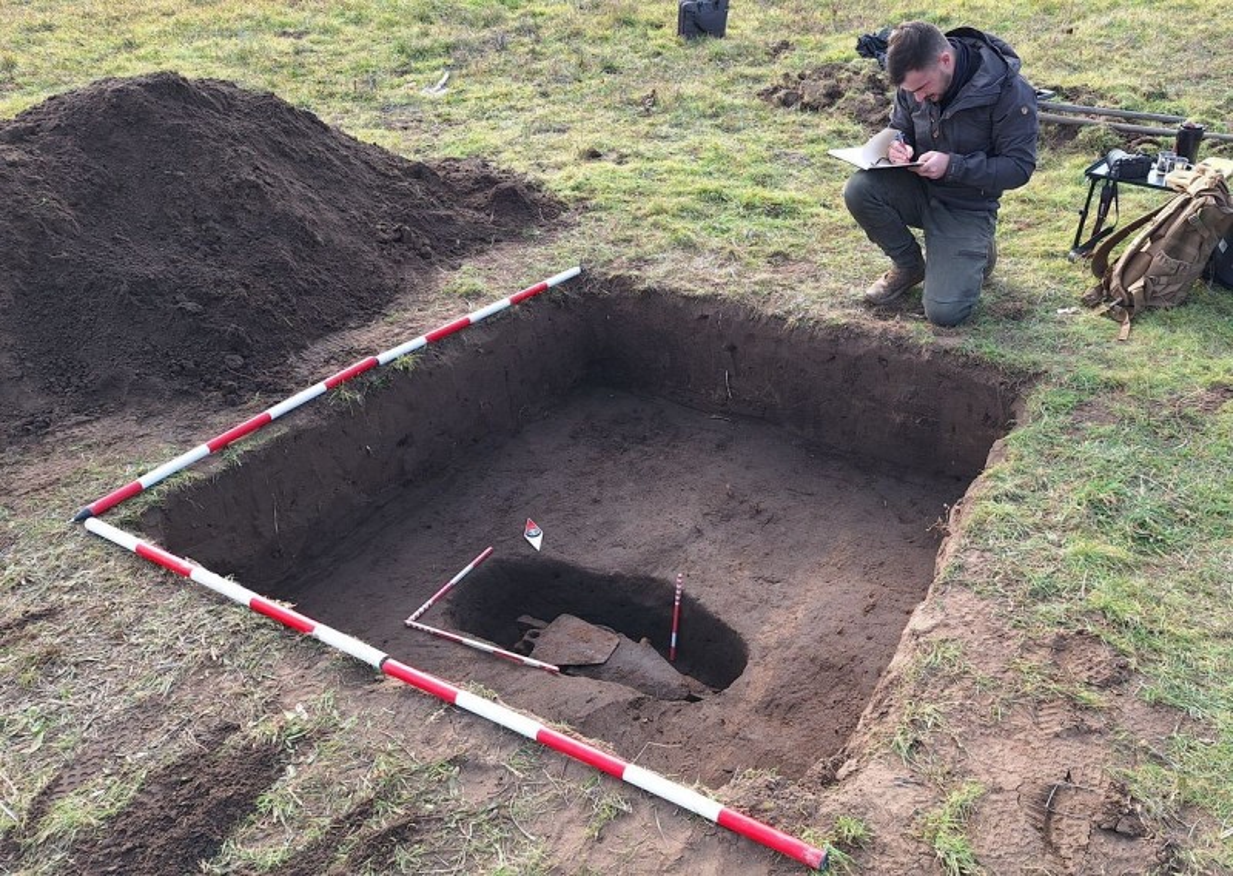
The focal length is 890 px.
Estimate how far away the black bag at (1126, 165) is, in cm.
587.9
